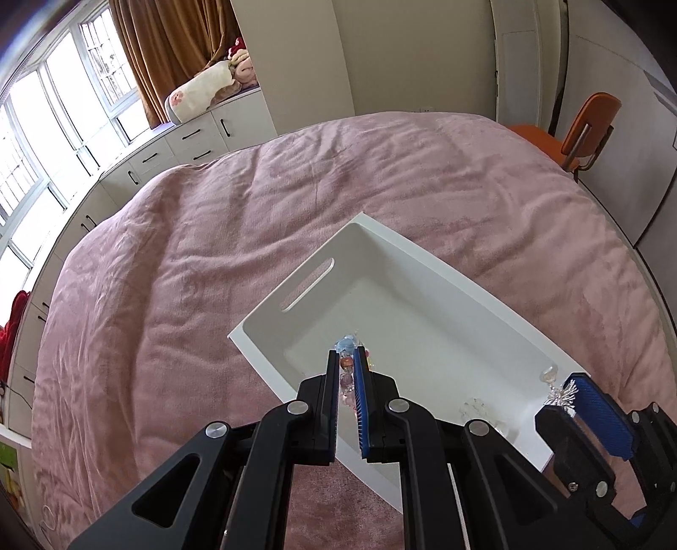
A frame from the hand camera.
Judge whether pixel (x=466, y=312) lies more than 100 millimeters away from the camera.
yes
Judge whether pixel (x=167, y=345) lies more than 700 millimeters away from the camera.
no
Judge whether the pink bed located at (x=169, y=275) lies more than 800 millimeters away from the camera.
no
Judge whether pixel (x=522, y=151) lies more than 270 millimeters away from the camera.
yes
Judge whether pixel (x=317, y=147) lies more than 1000 millimeters away from the camera.
no
Judge whether pixel (x=546, y=306) lies more than 400 millimeters away from the camera.
no
camera to pixel (x=533, y=374) distance pls
around 192 millimeters
